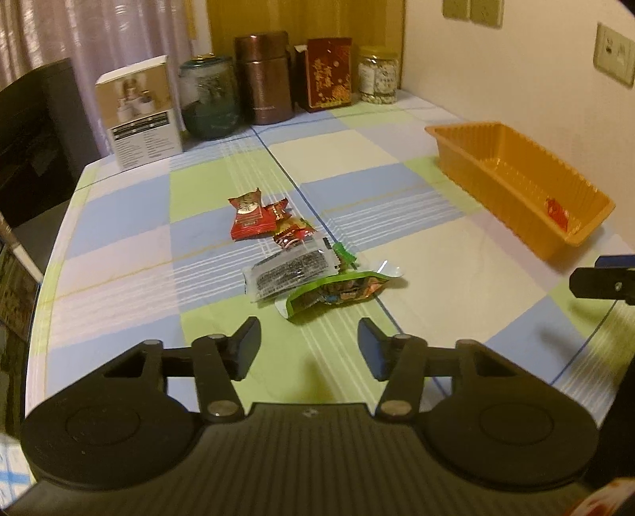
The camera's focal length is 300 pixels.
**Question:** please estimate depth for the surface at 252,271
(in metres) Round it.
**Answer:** 0.27 metres

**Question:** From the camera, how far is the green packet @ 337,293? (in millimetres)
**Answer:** 249 millimetres

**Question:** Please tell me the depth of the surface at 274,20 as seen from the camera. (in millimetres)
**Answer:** 495 millimetres

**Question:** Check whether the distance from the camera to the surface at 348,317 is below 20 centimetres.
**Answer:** No

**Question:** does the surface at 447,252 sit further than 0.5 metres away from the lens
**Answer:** No

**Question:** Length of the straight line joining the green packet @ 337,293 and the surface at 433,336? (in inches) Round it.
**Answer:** 4 inches

